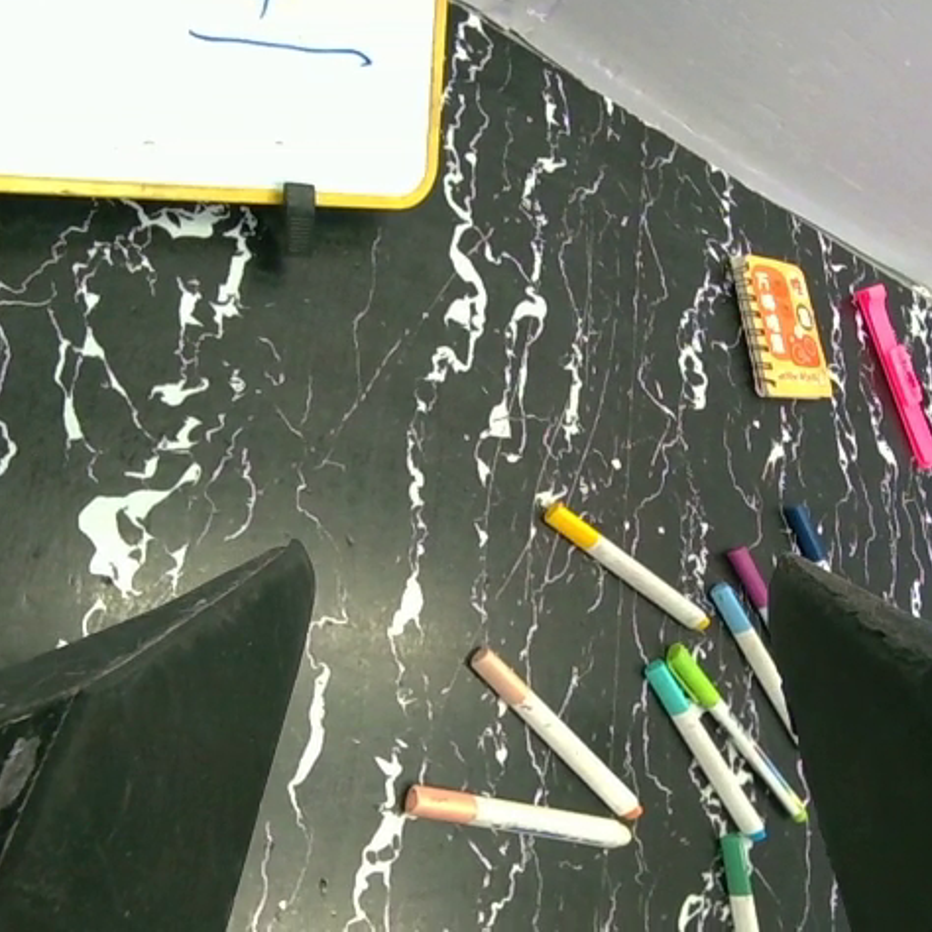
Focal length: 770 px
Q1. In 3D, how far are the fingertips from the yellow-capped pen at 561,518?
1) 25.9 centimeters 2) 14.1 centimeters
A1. 1

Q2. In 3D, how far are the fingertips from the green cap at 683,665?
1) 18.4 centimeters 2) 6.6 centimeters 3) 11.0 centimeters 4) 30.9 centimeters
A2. 4

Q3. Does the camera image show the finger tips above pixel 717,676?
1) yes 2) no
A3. 1

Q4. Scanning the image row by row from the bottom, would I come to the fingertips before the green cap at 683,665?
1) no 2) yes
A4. 1

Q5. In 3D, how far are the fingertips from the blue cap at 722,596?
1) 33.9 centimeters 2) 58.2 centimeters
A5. 1

